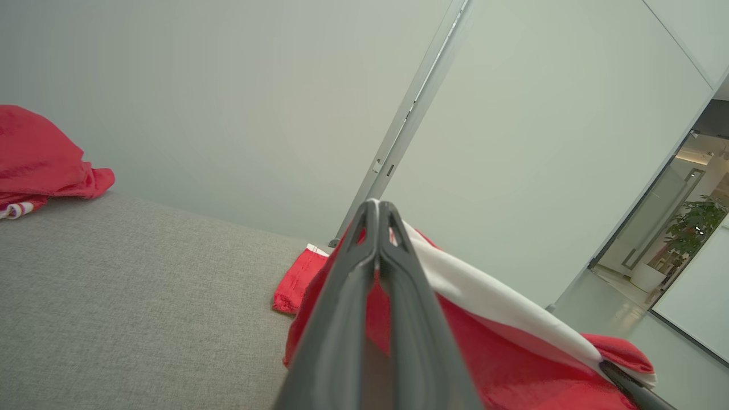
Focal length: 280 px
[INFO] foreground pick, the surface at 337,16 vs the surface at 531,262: The surface at 337,16
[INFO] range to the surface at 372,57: 64 centimetres
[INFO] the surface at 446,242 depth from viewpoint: 92 centimetres
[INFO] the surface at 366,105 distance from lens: 68 centimetres
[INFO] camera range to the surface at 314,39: 60 centimetres
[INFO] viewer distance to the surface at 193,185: 65 centimetres
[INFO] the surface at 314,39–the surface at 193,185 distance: 44 centimetres
